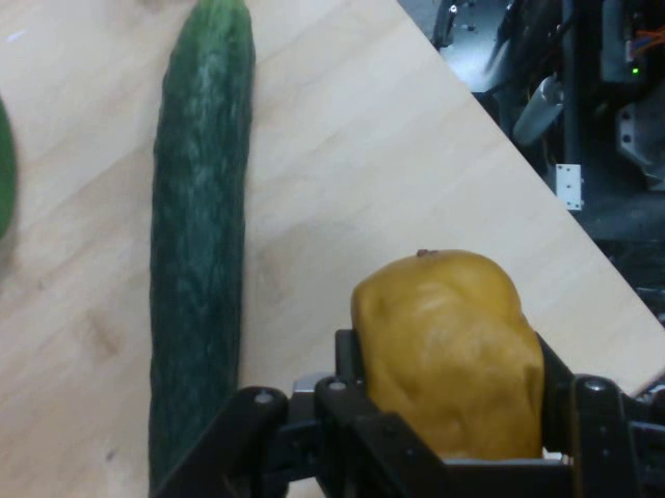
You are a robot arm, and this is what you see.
What's the camera's distance to point <490, 477> (mm)? Digits only.

108

What's the camera's distance to point <201, 174> (mm)? Digits only.

246

What's the camera's distance to the yellow potato @ <448, 354> (mm)? Digits only.

150

What's the camera's distance to point <415, 45> (mm)? Digits only.

292

